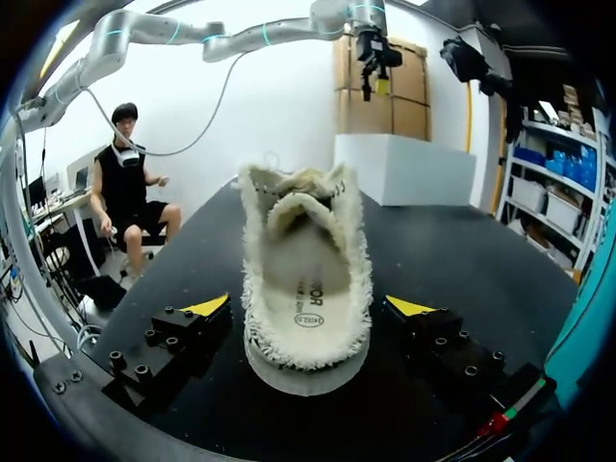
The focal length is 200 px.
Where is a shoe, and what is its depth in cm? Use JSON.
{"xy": [306, 298], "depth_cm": 13.1}
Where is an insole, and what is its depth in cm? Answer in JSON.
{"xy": [306, 278], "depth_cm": 15.0}
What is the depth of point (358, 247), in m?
0.12
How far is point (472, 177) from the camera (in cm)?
38.6
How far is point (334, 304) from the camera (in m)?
0.13
